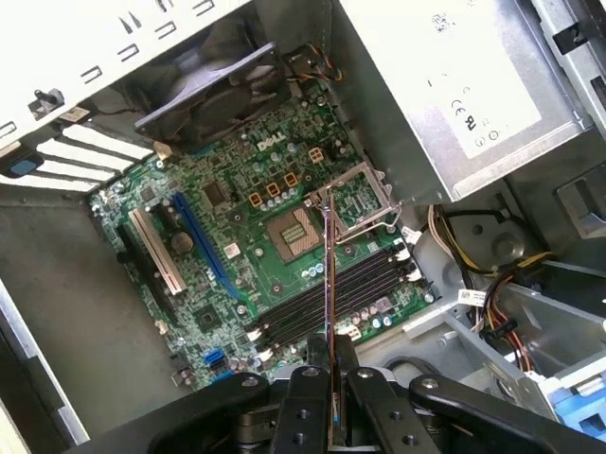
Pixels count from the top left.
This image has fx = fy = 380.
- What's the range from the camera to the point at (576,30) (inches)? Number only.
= 7.1
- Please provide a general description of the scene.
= The photo shows the interior of an open desktop computer case, with a green circuit board, a fan, a metal power supply and bundles of coloured wires. A black gripper extends into the view from the bottom edge, above the components.
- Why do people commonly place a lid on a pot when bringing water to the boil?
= A lid retains heat and steam, so the water boils more quickly.
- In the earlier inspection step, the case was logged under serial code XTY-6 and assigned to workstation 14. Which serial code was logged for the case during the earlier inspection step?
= Serial code XTY-6.
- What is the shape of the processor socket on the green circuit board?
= The processor socket is roughly square.
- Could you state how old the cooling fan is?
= The age of the fan cannot be determined from the photo.
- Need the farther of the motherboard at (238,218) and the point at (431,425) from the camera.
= motherboard at (238,218)
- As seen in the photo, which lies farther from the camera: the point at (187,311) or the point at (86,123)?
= point at (187,311)
